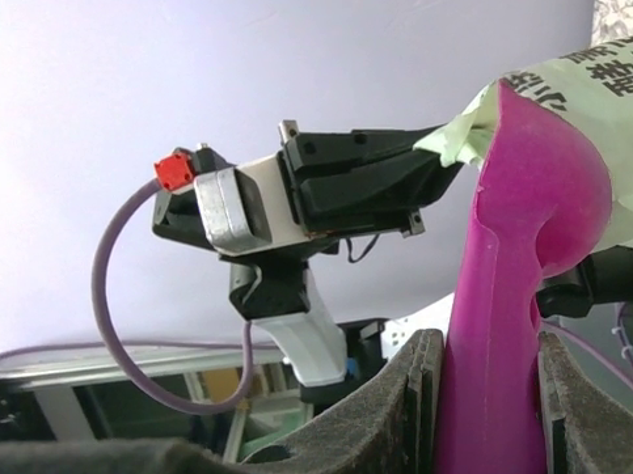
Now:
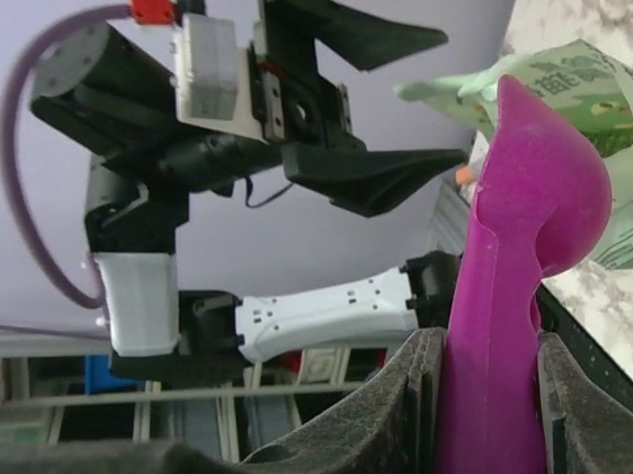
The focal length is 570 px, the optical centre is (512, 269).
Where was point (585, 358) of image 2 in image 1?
out of view
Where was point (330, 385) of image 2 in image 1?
hidden
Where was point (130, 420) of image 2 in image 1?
hidden
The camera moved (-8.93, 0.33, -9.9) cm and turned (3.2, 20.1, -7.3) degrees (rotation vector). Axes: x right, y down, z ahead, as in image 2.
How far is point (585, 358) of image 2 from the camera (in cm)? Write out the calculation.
In image 1: out of view, so can't triangulate
Estimated depth ≈ 62.7 cm
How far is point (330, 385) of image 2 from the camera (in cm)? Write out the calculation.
In image 1: hidden, so can't triangulate
Estimated depth ≈ 270.7 cm
